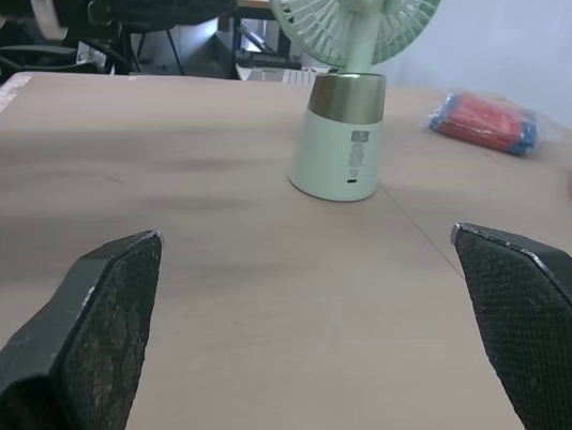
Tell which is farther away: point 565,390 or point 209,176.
point 209,176
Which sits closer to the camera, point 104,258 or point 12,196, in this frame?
point 104,258
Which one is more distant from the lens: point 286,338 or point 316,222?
point 316,222
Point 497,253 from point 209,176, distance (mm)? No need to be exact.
292
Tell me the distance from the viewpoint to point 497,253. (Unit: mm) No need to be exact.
83
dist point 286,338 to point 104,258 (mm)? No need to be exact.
155
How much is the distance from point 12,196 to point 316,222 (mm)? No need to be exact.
217
